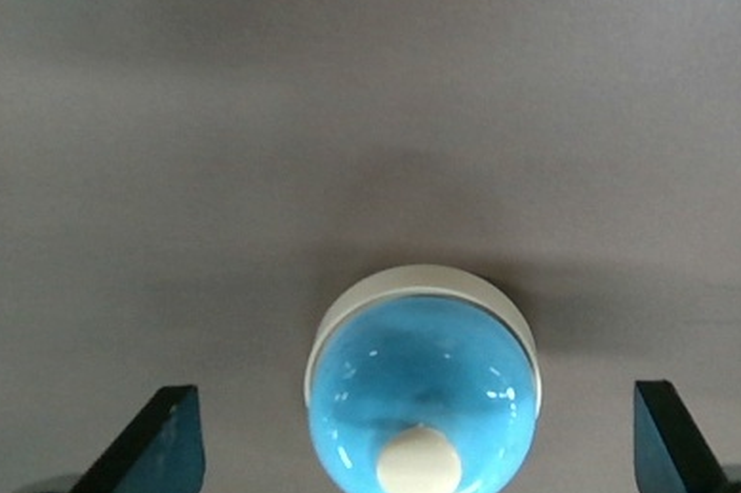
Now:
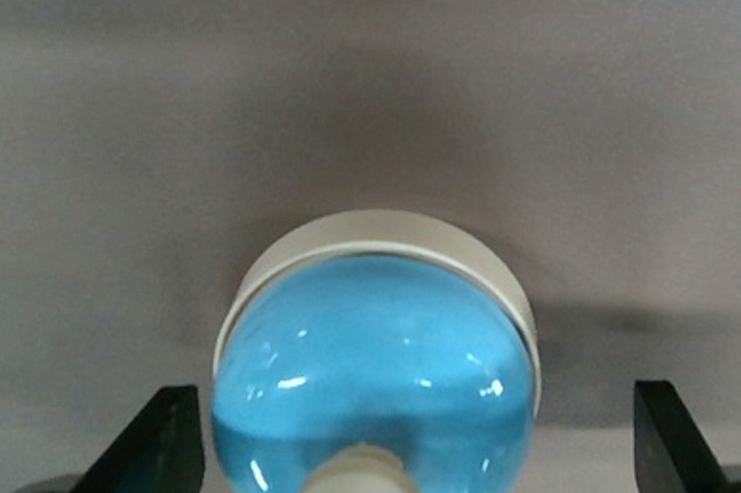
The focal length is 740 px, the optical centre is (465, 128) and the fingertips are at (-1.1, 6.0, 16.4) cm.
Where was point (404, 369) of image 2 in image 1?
[446, 376]
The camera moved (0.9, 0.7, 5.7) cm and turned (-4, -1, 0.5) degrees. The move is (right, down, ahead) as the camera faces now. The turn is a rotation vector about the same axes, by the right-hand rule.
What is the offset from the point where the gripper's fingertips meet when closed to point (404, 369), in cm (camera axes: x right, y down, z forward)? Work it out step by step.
Same point in image 1: (446, 376)
Lens distortion: small
Corrected for the turn = (446, 376) rotated by (4, 1, -0.5) degrees = (461, 320)
Shift in x = 461 - 404 = 57 px
Pixels from centre = 461 - 465 = -4 px
Depth = (focal length * move right - pixels from centre * move ahead) / shift = (740 * 0.9 - (-4) * 5.7) / 57 = (666 - (-22.8)) / 57 = 688.8 / 57 = 12.1 cm
Right of the camera = (x - centre x) * depth / focal length = (404 - 465) * 12.1 / 740 = -1.0 cm
Down from the camera = (y - centre y) * depth / focal length = (369 - 128) * 12.1 / 740 = 3.9 cm
From the fingertips = (right, down, depth) - fingertips = (-1.0, 3.9, 12.1) - (-1.1, 6.0, 16.4) = (0.1, -2.1, -4.3) cm
Between the fingers? no
